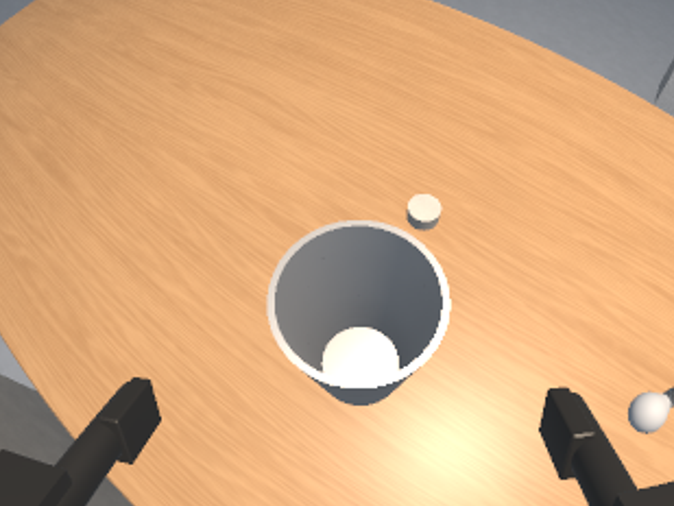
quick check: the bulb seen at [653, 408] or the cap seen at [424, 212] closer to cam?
Of the two, the bulb seen at [653, 408] and the cap seen at [424, 212], the one nearest the camera is the bulb.
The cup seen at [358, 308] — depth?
The range from the camera to the cup seen at [358, 308] is 25.3 cm.
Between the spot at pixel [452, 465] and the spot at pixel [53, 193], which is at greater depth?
Of the spot at pixel [452, 465] and the spot at pixel [53, 193], the one sitting further away is the spot at pixel [53, 193].
